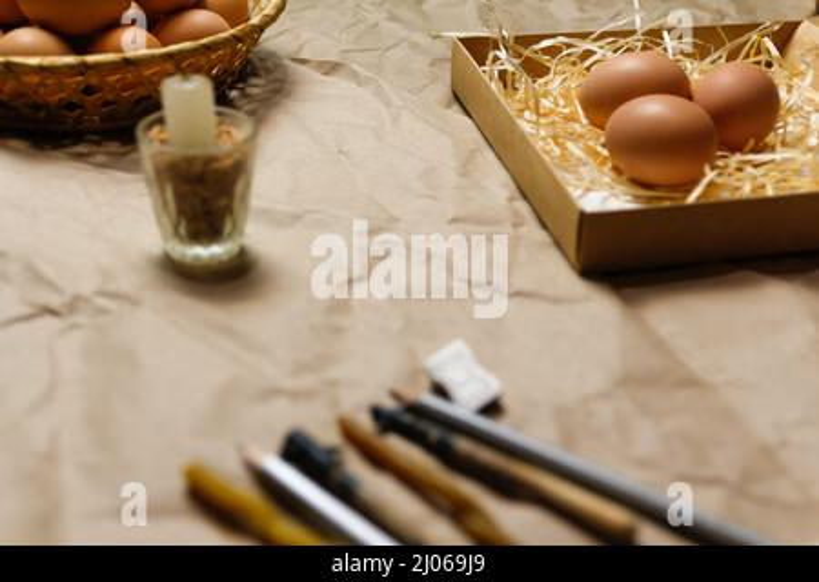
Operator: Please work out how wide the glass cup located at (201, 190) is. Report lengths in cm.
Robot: My estimate is 4.2 centimetres.
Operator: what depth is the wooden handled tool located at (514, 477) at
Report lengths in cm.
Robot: Depth: 56.7 centimetres.
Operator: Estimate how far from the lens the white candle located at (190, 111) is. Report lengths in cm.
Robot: It's roughly 64.3 centimetres from the lens.
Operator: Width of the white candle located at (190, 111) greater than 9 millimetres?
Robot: yes
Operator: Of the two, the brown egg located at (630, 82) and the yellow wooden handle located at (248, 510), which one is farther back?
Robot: The brown egg lies farther out.
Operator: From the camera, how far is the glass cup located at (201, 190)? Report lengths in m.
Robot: The depth is 0.656 metres.
